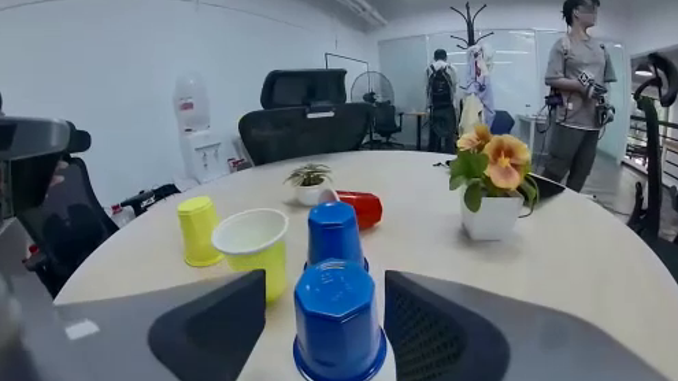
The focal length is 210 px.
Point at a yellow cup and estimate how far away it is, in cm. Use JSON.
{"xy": [196, 213], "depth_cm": 22.9}
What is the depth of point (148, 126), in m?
1.363
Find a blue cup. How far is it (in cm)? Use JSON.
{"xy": [333, 232], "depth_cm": 18.3}
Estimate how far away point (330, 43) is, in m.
3.249
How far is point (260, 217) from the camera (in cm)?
21.6
